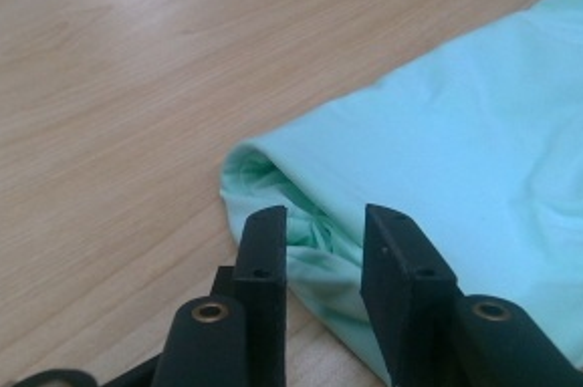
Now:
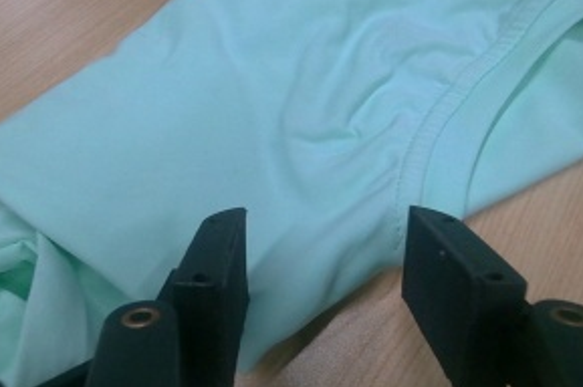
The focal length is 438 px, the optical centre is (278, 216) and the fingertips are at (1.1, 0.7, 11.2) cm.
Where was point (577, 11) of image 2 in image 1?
out of view
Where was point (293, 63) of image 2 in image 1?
[543, 137]
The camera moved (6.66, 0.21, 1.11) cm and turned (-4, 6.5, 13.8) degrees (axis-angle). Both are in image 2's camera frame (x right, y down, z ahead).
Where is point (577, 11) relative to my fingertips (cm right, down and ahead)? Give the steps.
In image 1: out of view, so can't triangulate
Depth ≈ 16.2 cm
Right of the camera ≈ 11.2 cm
Down from the camera ≈ -7.7 cm
Offset = (right, down, depth) - fingertips = (11.2, -7.7, 16.2) - (1.1, 0.7, 11.2) = (10.1, -8.4, 5.0) cm
Between the fingers? no
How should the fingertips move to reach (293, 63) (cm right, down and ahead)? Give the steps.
In image 1: (543, 137)
Lens distortion: small
Corrected for the turn = (543, 137) rotated by (4, -6.5, -13.8) degrees = (456, 57)
Disparity in x = 456 - 293 = 163 px
Pixels from centre = 456 - 278 = 178 px
Depth = (focal length * move right - pixels from centre * move ahead) / disparity = (438 * 6.66 - 178 * 1.11) / 163 = (2917.08 - 197.58) / 163 = 2719.5 / 163 = 16.7 cm
Right of the camera = (x - centre x) * depth / focal length = (293 - 278) * 16.7 / 438 = 0.6 cm
Down from the camera = (y - centre y) * depth / focal length = (63 - 216) * 16.7 / 438 = -5.8 cm
Offset = (right, down, depth) - fingertips = (0.6, -5.8, 16.7) - (1.1, 0.7, 11.2) = (-0.5, -6.5, 5.5) cm
Between the fingers? no
